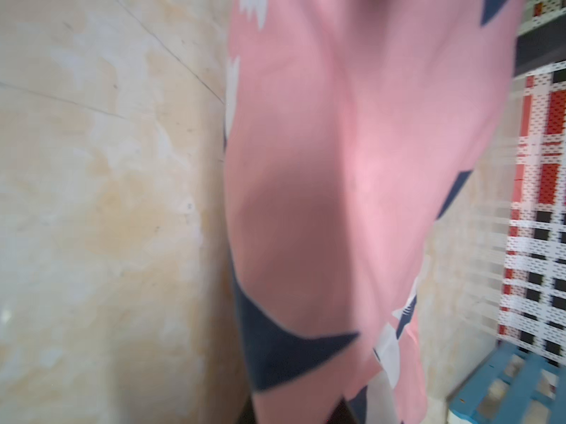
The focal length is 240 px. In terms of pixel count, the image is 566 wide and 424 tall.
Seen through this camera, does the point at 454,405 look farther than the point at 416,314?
Yes

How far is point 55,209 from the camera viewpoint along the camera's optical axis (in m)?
0.08

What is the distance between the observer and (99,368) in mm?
87

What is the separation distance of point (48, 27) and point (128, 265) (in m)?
0.07

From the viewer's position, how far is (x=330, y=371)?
72 millimetres

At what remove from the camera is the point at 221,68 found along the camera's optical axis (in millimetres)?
99

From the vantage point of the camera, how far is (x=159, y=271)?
9.5 cm

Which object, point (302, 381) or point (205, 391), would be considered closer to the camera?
point (302, 381)

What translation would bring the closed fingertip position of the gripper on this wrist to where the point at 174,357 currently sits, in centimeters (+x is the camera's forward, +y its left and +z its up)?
(0.6, 4.9, -0.7)

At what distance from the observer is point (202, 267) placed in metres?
0.10

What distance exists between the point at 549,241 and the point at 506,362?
0.21 metres

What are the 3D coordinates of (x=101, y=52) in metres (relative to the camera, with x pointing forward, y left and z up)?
(0.079, 0.059, 0.049)

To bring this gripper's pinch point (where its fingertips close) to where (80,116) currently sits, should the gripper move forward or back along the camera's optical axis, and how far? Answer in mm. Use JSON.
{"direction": "back", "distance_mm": 18}

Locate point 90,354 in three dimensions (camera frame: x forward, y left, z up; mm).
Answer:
(85, 67, -46)

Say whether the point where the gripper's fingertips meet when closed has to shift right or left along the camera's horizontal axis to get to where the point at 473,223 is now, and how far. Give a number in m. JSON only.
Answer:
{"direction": "right", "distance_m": 0.252}

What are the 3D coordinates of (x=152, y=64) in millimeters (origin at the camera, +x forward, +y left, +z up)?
(87, 47, 50)

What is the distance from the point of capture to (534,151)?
0.42m

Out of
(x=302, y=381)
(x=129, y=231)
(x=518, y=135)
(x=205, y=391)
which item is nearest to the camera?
(x=302, y=381)

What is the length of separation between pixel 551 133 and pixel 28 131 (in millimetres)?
642

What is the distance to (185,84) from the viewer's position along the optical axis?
0.306 feet

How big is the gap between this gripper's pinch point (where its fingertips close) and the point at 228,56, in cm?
11.4

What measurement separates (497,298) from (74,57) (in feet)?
2.06

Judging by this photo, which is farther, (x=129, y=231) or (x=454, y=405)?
(x=454, y=405)

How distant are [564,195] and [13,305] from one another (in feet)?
2.13

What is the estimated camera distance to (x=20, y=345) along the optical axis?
7.5 cm

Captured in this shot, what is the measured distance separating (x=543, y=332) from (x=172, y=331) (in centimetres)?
63.9

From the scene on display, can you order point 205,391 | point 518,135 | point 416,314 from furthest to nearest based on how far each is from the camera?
point 518,135, point 416,314, point 205,391
